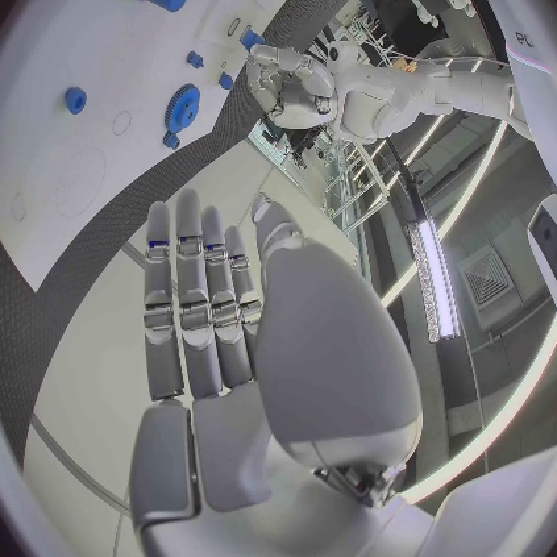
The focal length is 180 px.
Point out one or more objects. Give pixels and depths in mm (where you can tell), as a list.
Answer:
- gear (182, 106): 178 mm
- board (52, 206)

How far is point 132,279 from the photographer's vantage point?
0.81 meters

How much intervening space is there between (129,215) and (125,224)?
0.01 metres

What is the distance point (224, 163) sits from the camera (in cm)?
123.0

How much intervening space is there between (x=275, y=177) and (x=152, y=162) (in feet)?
4.22

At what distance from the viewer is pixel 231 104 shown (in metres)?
0.35

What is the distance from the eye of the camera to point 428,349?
1842 millimetres

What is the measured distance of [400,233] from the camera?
245.2 centimetres

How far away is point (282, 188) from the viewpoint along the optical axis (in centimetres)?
141.7

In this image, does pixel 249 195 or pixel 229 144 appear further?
pixel 249 195

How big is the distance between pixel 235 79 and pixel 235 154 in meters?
1.09

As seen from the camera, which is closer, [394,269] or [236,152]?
[236,152]

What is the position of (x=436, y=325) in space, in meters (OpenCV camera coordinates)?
(0.550, 0.137, 0.467)

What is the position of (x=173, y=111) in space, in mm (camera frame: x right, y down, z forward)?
(-141, -176, 171)

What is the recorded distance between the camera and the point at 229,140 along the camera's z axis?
1.793 feet

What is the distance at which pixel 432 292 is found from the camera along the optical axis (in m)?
0.51

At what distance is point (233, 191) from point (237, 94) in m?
1.14

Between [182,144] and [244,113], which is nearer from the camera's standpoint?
[182,144]
